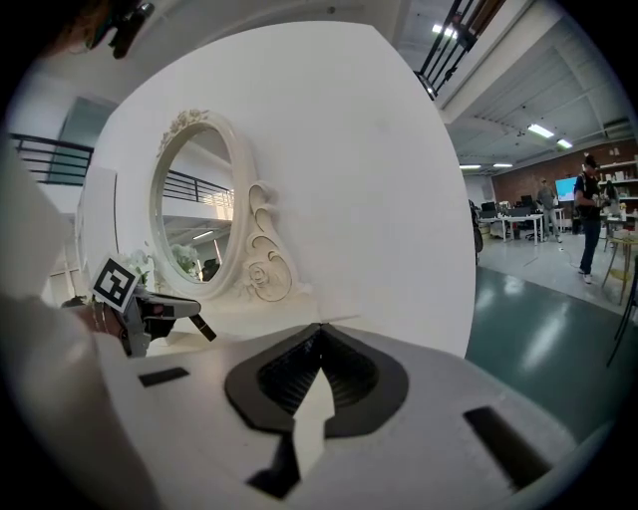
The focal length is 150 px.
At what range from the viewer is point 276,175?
0.393 metres

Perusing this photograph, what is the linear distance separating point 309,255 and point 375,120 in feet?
1.480

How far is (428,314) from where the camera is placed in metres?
0.393

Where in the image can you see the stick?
(203,329)

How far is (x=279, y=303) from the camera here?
1.246 feet

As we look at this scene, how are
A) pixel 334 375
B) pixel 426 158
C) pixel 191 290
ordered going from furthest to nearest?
pixel 191 290 > pixel 426 158 > pixel 334 375

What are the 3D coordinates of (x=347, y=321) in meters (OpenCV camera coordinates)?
(0.074, 0.211, 0.414)

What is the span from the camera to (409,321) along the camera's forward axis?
398 mm

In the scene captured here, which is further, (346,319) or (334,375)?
(346,319)

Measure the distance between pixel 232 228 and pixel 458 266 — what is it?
2.202 feet

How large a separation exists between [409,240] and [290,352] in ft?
1.346

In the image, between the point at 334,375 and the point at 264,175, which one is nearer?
the point at 334,375

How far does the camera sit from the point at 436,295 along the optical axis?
0.387 metres

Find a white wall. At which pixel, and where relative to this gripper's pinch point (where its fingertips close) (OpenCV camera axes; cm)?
[379, 179], offset (16.2, -24.3, 26.5)

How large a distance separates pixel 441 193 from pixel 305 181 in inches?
15.69

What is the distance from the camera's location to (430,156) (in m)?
0.352

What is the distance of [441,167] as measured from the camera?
0.353 meters

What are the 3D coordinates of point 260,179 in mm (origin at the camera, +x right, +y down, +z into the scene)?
(-181, -206, 400)

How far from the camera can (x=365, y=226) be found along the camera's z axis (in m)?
0.386
